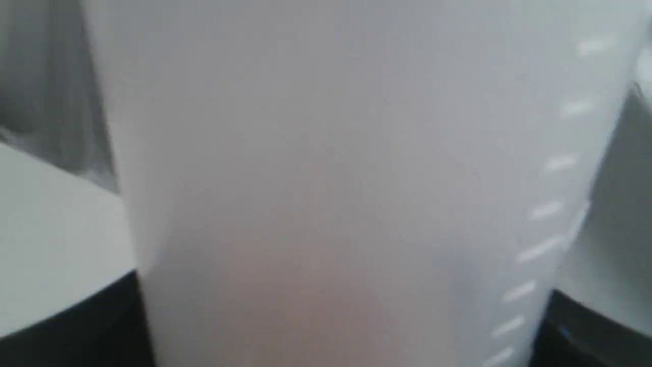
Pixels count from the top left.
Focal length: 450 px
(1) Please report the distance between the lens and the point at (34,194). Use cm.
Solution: It's about 74.4 cm away.
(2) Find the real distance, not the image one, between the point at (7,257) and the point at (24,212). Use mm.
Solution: It comes to 108 mm.
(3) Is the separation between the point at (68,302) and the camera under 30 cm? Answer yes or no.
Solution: no
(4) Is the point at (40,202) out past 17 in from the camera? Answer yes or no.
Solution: yes
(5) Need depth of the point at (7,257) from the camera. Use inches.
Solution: 24.0 in, roughly.
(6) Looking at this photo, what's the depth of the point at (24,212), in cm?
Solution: Close to 69.8 cm.
